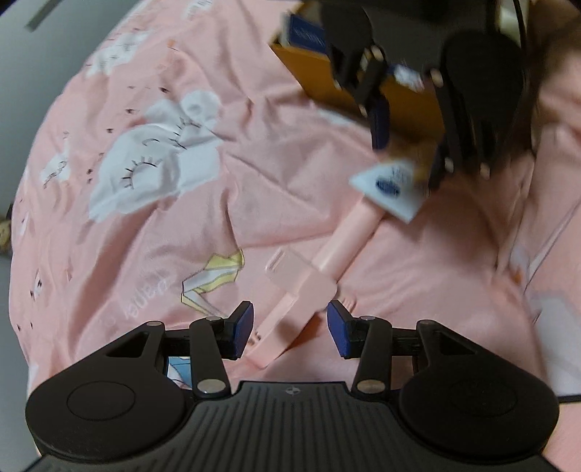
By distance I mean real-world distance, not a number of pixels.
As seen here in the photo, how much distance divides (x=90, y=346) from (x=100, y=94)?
53.7cm

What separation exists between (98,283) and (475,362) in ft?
1.165

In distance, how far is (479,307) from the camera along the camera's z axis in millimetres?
138

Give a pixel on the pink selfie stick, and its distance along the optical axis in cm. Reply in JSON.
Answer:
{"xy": [309, 281], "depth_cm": 20.1}

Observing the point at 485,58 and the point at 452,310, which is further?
the point at 452,310

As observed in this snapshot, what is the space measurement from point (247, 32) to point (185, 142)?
0.589 ft

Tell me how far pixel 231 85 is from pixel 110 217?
0.222 meters

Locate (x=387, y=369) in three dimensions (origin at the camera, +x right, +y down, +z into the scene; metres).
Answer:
(0.027, 0.037, 0.066)

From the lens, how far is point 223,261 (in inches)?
10.50

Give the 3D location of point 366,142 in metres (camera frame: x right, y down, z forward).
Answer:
(0.072, -0.089, 0.243)

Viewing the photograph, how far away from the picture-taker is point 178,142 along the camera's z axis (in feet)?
1.063

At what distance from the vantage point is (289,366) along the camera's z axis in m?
0.181

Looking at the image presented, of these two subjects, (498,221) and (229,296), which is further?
(229,296)

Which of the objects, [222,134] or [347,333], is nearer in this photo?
[347,333]

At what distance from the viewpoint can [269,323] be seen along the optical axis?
0.685 feet

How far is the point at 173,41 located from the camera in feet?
1.328

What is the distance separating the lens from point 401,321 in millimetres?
170

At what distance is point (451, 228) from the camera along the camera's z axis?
7.70 inches
